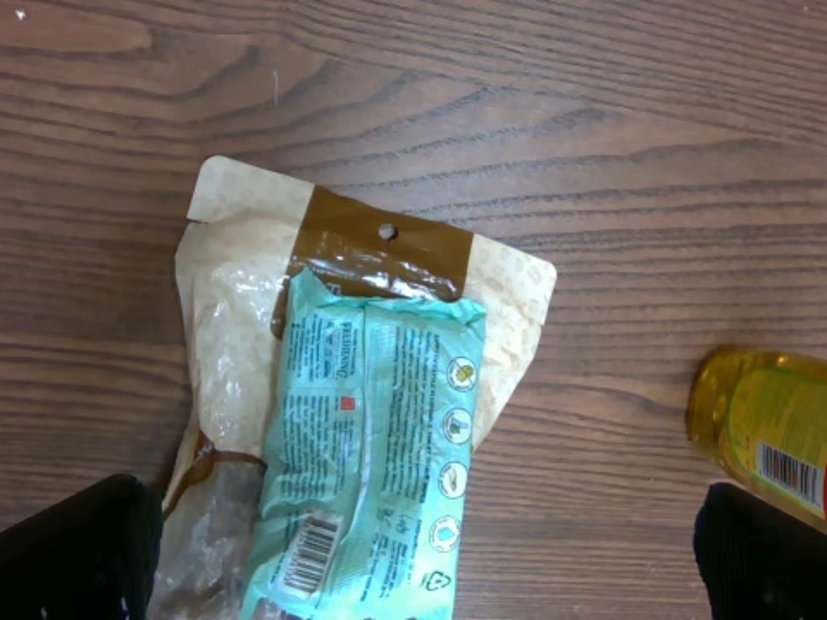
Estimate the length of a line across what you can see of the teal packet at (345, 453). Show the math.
Physical size ~ 7.3 cm
Opposite edges: (265, 443), (466, 470)
Apparent size = sqrt((466 - 265)**2 + (470 - 443)**2) = 203 px
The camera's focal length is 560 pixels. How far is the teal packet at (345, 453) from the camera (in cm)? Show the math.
Distance = focal length * physical size / apparent size = 560 * 7.3 / 203 = 20.1 cm
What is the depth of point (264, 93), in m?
0.220
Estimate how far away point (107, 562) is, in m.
0.085
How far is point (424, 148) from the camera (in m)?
0.233
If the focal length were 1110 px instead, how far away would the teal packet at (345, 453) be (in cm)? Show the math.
Distance = focal length * physical size / apparent size = 1110 * 7.3 / 203 = 39.9 cm
